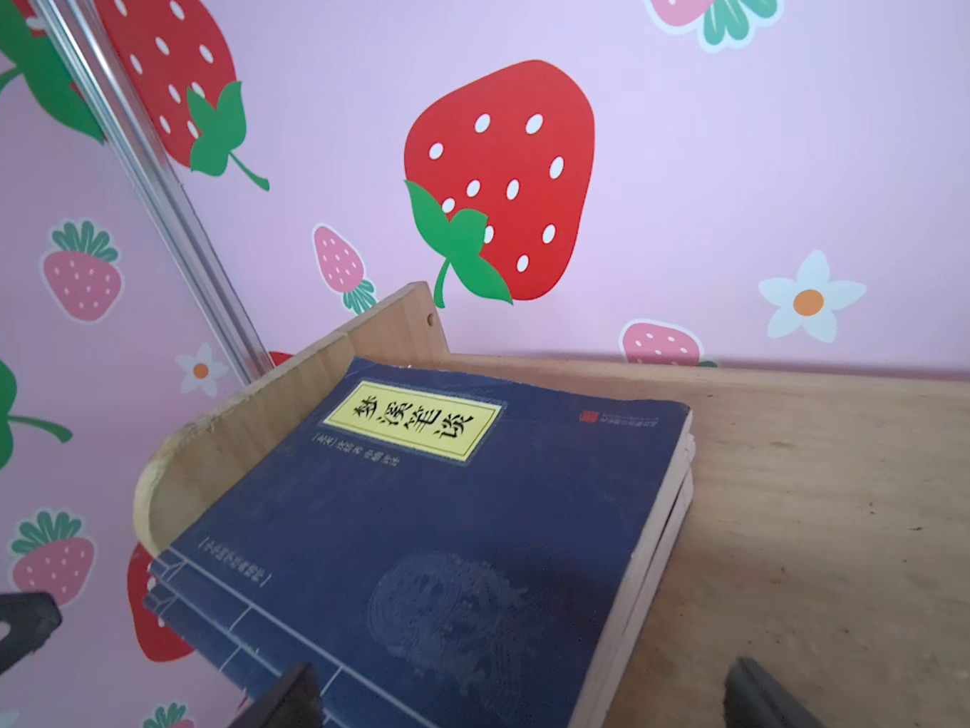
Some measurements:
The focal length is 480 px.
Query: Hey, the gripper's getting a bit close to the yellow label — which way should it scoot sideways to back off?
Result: Right.
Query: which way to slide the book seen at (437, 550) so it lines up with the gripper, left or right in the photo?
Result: Right.
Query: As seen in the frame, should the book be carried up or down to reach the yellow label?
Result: Up.
